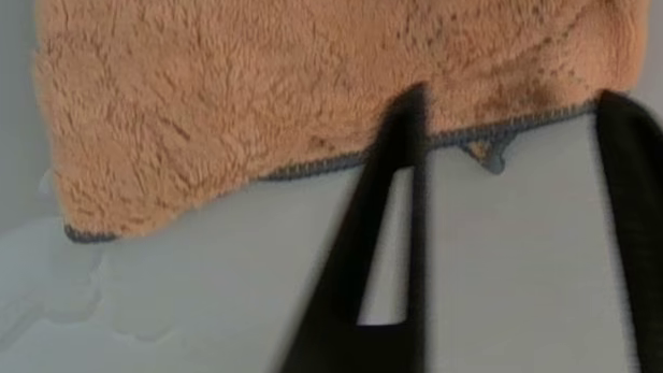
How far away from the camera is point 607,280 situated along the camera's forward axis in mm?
218

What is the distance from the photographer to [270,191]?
22.3 centimetres

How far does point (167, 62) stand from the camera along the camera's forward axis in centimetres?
19.6

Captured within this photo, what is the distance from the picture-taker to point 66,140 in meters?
0.203

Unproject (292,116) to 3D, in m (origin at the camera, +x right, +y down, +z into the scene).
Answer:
(-0.010, -0.019, 0.196)

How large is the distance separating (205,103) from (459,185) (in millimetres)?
81

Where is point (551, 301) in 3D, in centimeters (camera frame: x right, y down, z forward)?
(7.2, 3.8, 22.0)

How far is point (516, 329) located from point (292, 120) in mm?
99

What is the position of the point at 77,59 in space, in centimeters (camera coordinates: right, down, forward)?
(-6.6, -3.4, 19.9)

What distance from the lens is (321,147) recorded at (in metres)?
0.201

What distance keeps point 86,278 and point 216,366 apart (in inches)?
1.84

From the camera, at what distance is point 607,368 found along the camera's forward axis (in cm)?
22.1

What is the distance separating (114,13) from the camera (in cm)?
19.7

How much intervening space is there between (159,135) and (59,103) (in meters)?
0.028

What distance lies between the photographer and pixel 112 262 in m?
0.228

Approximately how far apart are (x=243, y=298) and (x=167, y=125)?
0.200 feet

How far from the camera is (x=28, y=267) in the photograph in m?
0.229
